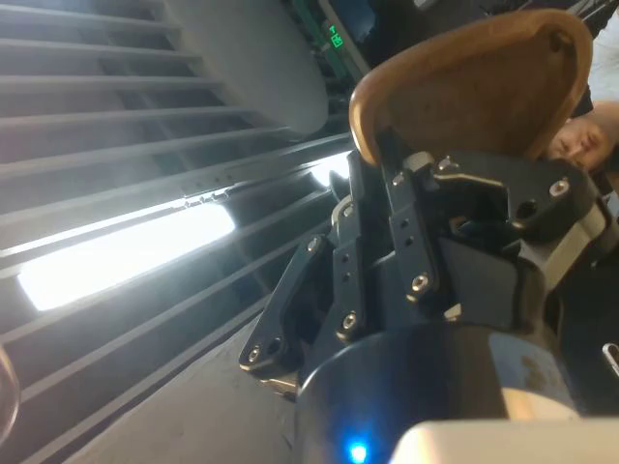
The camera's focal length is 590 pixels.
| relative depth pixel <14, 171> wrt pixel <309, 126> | -1.8 m |
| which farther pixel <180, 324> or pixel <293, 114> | Pixel <293, 114> |
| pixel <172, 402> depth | 2.4 m |
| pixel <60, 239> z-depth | 2.1 m |
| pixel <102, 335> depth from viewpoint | 2.3 m |
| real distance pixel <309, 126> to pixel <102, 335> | 2.1 m |
